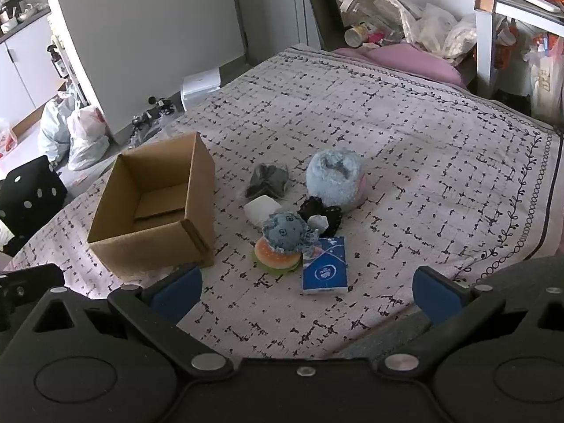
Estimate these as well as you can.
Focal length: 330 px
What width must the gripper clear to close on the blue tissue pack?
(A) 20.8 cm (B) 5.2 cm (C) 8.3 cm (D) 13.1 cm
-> B
